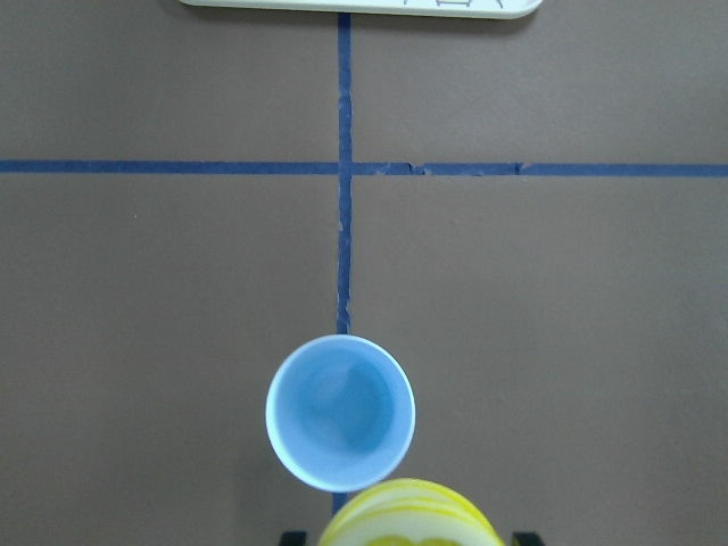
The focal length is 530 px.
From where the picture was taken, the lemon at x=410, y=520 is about 15.2 centimetres away.
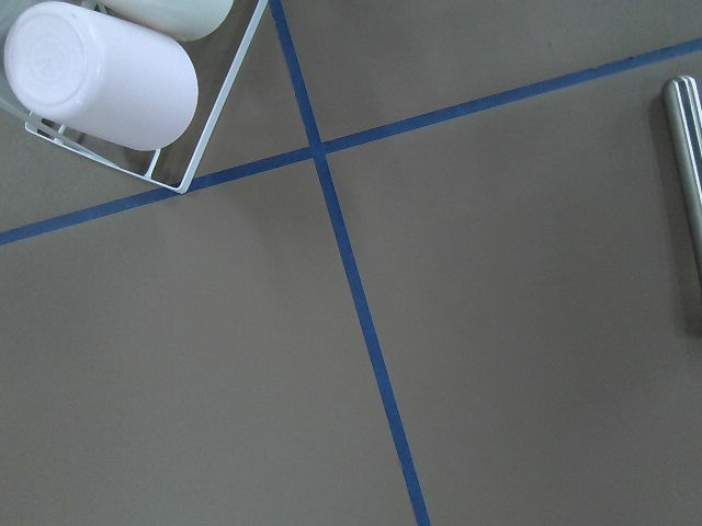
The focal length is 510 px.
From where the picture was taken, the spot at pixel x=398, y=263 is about 40.2 centimetres away.
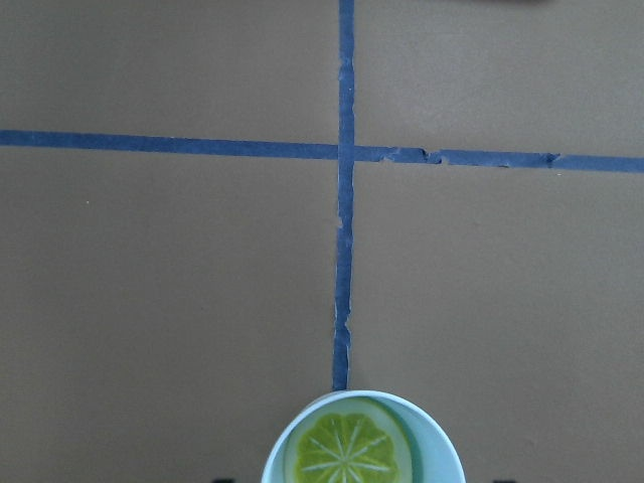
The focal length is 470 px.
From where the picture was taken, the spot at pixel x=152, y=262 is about 26.6 centimetres away.
